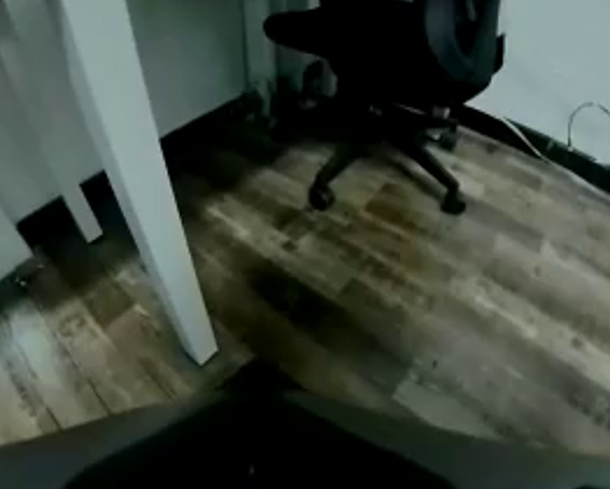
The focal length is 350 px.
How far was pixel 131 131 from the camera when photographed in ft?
0.946

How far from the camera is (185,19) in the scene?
895 mm

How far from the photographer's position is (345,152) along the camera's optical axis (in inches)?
39.95

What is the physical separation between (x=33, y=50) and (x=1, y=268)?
0.580m

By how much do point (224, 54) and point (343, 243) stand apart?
2.505 ft

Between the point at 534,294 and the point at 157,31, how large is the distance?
1.248 m

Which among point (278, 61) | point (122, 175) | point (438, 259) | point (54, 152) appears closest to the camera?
point (122, 175)

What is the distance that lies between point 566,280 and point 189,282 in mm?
979

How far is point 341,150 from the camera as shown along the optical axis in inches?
40.02

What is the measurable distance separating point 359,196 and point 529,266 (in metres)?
0.521

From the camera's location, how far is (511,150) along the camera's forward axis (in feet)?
4.246

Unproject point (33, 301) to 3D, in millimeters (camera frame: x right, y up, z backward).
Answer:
(-668, -154, -721)

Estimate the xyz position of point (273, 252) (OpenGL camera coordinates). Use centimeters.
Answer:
(-7.9, -2.1, -89.8)

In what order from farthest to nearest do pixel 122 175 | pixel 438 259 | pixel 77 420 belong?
pixel 438 259 → pixel 77 420 → pixel 122 175

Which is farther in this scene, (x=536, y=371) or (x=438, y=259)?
(x=438, y=259)

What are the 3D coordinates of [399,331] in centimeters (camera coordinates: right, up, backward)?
(21.0, -19.3, -77.4)

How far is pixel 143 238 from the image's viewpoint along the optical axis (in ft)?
1.259

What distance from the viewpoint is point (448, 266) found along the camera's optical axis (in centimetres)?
90.3

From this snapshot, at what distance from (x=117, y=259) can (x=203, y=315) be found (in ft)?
1.344

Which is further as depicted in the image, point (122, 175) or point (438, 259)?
point (438, 259)

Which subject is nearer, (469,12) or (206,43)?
(469,12)

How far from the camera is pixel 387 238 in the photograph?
95.4cm

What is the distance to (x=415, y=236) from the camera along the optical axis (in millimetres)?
965
